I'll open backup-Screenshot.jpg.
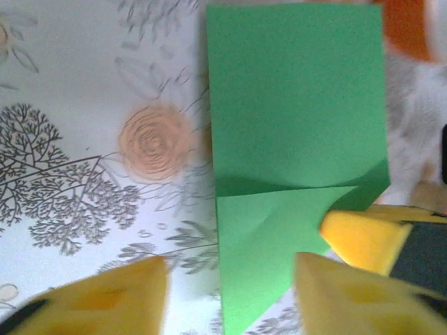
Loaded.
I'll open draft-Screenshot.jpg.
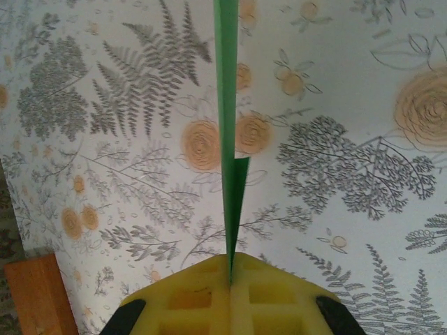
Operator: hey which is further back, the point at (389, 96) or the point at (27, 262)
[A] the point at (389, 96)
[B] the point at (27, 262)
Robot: B
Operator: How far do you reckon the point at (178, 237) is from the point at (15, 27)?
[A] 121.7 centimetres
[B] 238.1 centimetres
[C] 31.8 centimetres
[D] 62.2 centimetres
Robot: C
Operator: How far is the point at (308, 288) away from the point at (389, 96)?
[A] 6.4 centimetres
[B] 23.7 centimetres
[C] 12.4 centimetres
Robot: C
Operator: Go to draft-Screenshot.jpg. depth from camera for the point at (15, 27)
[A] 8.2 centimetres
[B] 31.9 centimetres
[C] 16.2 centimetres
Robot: B
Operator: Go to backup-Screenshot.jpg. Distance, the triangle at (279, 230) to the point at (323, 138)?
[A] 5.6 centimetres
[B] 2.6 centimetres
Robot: A
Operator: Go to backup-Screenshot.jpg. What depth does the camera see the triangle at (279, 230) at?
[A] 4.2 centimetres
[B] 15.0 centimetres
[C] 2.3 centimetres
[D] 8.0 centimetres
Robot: B
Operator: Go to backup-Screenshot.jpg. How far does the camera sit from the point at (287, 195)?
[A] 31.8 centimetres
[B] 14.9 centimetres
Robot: B
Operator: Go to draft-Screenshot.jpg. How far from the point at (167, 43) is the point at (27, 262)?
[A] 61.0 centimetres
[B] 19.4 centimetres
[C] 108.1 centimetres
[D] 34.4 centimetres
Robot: D
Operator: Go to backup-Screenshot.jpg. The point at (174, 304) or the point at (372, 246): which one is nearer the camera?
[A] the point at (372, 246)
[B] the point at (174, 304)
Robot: A
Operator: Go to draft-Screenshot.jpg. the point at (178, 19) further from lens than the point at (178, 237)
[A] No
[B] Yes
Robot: A
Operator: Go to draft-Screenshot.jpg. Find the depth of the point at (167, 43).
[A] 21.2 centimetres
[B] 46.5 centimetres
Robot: A
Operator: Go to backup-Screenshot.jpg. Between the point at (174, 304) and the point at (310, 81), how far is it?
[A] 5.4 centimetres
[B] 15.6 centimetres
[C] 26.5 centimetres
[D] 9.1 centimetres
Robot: B
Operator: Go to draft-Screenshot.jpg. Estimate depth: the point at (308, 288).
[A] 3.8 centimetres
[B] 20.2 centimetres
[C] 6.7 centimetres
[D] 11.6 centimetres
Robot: C
